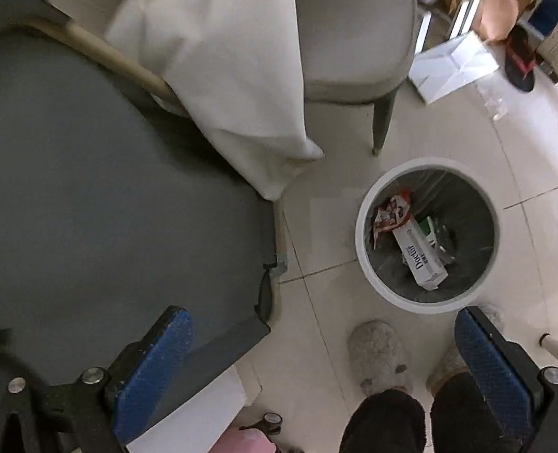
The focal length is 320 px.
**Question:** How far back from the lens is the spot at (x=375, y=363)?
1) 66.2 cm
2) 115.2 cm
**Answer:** 1

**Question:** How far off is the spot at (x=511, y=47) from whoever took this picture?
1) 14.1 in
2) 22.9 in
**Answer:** 2

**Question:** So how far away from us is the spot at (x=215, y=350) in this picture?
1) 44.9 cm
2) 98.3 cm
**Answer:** 1

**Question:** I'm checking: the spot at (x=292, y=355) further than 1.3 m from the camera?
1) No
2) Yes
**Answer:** 1

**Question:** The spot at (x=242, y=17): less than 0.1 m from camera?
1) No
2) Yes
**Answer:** 1

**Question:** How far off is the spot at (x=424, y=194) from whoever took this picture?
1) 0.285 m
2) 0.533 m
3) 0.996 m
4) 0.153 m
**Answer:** 2

